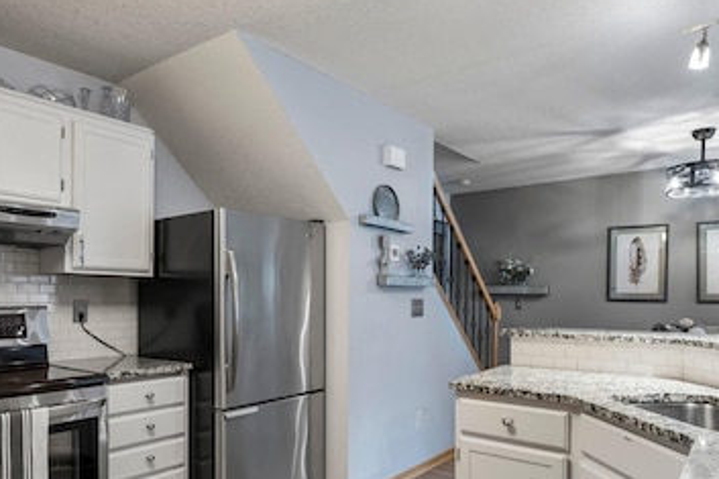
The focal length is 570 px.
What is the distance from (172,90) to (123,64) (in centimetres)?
27

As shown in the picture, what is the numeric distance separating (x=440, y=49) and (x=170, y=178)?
71.1 inches

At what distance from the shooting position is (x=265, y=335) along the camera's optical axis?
3.08 meters

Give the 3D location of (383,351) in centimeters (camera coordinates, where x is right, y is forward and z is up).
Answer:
(16, 373, -75)

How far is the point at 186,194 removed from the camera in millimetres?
3761

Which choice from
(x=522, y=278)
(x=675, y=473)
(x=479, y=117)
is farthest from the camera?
(x=522, y=278)

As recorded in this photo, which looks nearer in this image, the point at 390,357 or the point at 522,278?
the point at 390,357

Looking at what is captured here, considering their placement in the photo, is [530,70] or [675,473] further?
[530,70]

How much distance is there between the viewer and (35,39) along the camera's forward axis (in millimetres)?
2905

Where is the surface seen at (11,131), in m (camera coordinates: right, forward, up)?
(-1.57, 2.63, 0.47)

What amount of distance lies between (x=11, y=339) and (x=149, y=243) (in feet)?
2.74

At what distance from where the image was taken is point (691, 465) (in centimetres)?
115

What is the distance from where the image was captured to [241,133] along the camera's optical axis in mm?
3336

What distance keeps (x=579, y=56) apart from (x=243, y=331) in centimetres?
227

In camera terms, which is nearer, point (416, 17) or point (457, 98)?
point (416, 17)

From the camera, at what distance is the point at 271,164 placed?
11.3 ft

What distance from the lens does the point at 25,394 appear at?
7.21ft

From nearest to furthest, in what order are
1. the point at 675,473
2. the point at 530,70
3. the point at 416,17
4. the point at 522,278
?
the point at 675,473
the point at 416,17
the point at 530,70
the point at 522,278

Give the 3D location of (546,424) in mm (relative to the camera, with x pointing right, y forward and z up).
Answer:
(705, 2102, -704)

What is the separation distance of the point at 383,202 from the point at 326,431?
1511 mm

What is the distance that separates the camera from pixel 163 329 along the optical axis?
10.4ft

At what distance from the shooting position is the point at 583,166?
570 centimetres

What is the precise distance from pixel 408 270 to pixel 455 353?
1.03m
